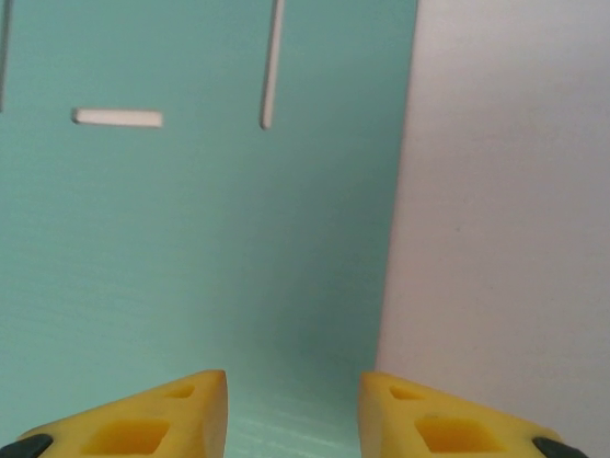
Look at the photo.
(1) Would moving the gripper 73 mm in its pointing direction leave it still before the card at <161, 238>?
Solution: No.
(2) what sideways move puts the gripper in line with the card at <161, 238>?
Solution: Left: 4.1 cm.
